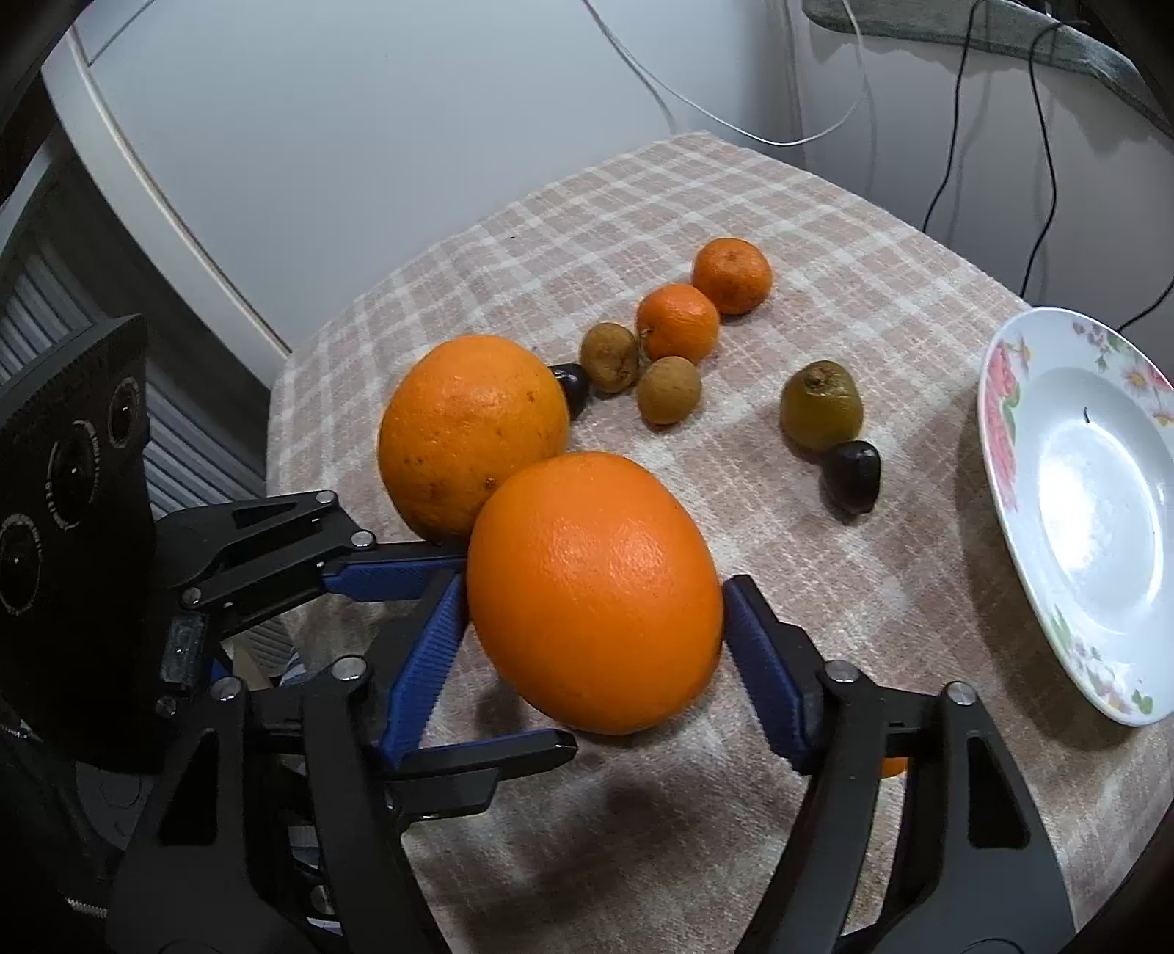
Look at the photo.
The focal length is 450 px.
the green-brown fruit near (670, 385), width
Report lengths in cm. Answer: 2.5 centimetres or so.
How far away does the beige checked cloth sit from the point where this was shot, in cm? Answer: Depth: 9.8 centimetres.
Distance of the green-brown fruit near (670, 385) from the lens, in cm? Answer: 16.7 centimetres, roughly.
